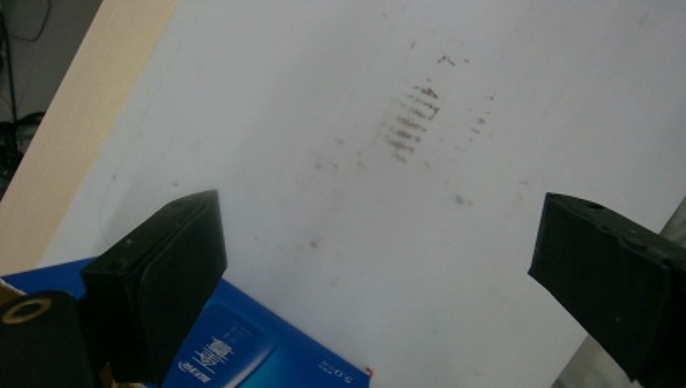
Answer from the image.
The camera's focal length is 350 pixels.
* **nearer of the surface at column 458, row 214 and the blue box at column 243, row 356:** the blue box at column 243, row 356
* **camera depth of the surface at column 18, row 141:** 111.3cm
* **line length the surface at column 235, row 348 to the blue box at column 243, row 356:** 0.9cm
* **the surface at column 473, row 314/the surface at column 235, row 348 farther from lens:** the surface at column 473, row 314
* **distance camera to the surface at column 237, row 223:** 35.1cm
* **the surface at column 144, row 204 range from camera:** 36.2cm
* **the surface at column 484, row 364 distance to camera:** 32.6cm
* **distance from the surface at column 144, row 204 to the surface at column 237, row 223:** 10.2cm
